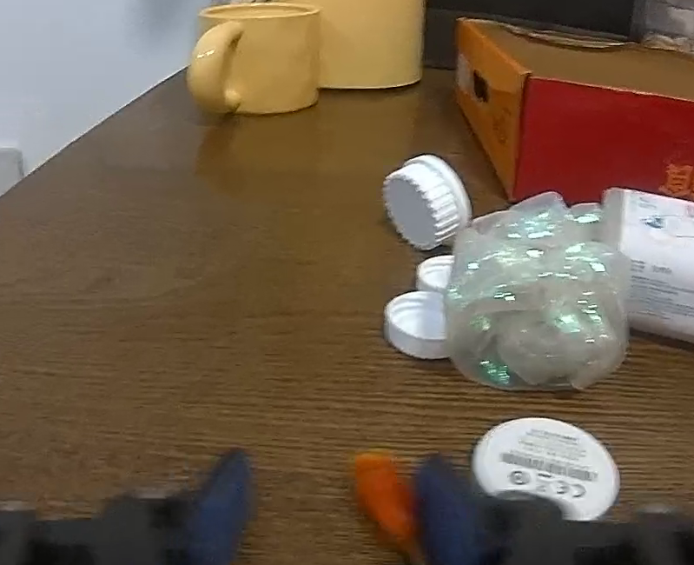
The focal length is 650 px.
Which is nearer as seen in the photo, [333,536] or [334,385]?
[333,536]

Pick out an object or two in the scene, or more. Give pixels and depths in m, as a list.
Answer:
- wooden table (82, 293): 0.252 m
- white round disc (546, 467): 0.165 m

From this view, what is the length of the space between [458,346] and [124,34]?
0.769 metres

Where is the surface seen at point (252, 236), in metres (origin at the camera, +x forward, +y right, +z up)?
(0.298, -0.044, 0.021)

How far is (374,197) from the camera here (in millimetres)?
344

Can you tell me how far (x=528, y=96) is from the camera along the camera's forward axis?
0.307m

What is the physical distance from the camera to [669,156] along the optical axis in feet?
1.046

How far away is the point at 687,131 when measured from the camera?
31.0 centimetres

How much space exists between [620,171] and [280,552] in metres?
0.272

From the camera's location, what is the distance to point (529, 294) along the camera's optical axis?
0.644ft

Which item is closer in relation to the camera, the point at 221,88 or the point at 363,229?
the point at 363,229

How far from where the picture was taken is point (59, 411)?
0.625 ft

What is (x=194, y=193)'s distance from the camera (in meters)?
0.344

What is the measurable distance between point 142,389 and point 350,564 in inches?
3.67

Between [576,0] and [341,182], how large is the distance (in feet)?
1.401

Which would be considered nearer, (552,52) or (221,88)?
(221,88)

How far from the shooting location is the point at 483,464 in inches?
6.54

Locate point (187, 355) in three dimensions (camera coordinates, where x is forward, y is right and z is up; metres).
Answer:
(0.220, -0.055, -0.025)
